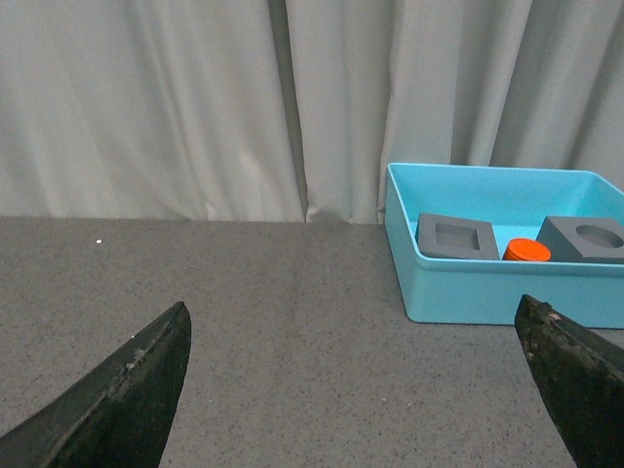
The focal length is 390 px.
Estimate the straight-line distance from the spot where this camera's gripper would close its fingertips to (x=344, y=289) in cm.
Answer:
41.6

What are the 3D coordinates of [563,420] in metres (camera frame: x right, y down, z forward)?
(0.055, 0.039, 0.084)

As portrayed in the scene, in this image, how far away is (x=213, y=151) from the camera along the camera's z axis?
59.3 centimetres

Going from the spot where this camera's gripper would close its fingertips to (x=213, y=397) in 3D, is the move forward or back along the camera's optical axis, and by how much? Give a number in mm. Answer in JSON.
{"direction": "forward", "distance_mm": 276}

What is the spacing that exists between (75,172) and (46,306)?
9.14 inches

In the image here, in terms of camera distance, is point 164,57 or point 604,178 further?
point 604,178

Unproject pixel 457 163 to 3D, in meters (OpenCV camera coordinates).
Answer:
(0.234, -0.122, 0.620)

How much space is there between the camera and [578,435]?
0.080 metres

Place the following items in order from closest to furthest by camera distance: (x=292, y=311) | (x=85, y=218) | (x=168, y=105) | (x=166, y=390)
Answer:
(x=166, y=390), (x=292, y=311), (x=168, y=105), (x=85, y=218)

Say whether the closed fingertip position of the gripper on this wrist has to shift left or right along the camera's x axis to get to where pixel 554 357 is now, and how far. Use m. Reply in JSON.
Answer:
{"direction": "right", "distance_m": 0.043}

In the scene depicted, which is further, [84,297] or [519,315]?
[84,297]

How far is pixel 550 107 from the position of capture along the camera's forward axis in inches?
21.99

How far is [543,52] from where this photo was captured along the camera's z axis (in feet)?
1.731

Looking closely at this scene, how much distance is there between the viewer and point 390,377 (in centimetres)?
40.1

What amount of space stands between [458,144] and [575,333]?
571 millimetres

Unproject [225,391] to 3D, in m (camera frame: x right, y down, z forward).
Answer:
(-0.085, 0.150, 0.384)

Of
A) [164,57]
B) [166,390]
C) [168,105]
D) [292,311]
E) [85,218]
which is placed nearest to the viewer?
[166,390]

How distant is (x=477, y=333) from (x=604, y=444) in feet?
1.339

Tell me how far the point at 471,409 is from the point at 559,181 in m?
0.425

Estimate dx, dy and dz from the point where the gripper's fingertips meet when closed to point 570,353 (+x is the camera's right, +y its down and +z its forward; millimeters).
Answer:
(44, 5, -21)

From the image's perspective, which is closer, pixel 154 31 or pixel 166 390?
pixel 166 390

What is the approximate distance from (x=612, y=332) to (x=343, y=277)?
32.5cm

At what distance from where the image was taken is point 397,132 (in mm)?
557

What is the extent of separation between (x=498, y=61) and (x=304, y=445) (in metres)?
0.516

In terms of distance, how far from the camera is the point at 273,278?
52.8 cm

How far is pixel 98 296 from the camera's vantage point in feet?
1.609

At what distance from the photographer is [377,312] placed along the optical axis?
0.478 m
